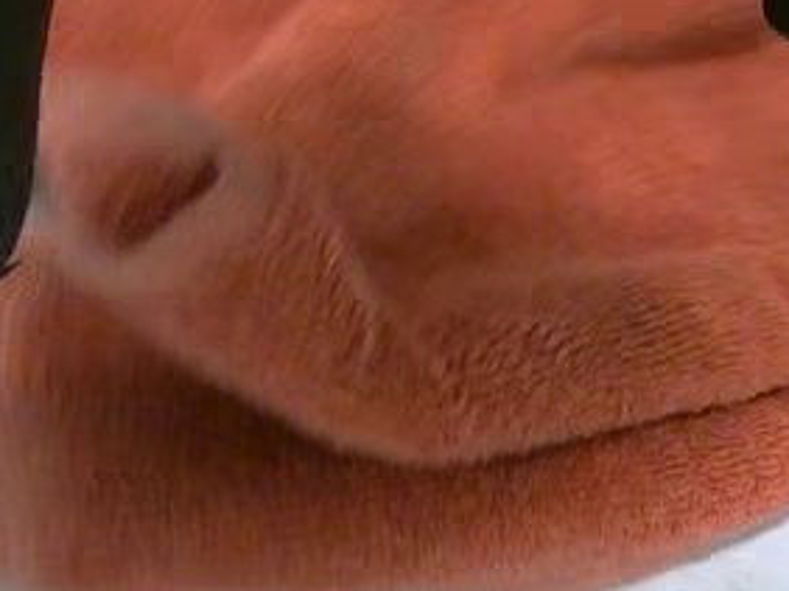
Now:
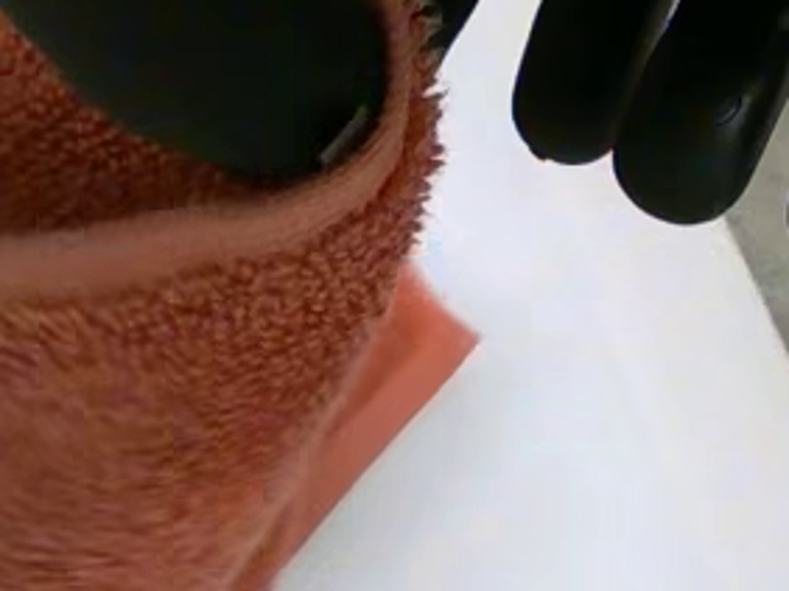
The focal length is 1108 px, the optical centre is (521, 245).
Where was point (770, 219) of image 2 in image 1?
out of view
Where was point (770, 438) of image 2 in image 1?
out of view
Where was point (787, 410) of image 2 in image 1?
out of view
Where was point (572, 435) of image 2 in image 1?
out of view
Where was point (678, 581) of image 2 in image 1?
out of view
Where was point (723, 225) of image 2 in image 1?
out of view
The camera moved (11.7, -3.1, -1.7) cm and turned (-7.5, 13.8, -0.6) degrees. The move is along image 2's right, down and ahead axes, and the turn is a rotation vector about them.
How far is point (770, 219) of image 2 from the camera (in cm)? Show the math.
In image 1: out of view, so can't triangulate
Depth by eye ≈ 65.1 cm
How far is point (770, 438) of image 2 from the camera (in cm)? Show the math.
In image 1: out of view, so can't triangulate
Depth by eye ≈ 59.3 cm
